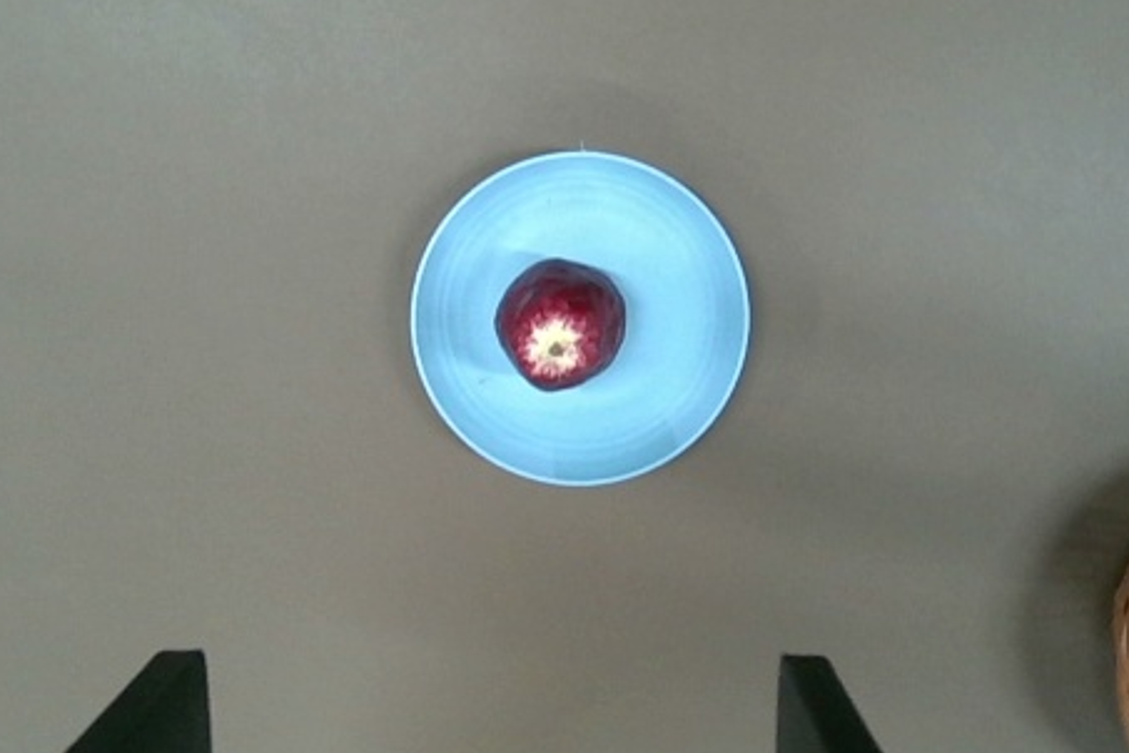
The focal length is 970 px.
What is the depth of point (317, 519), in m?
0.622
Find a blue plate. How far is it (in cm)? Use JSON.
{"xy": [609, 213], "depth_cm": 57.6}
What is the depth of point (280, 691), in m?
0.647
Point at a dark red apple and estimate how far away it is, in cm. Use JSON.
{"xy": [559, 317], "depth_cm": 51.4}
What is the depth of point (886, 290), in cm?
59.1
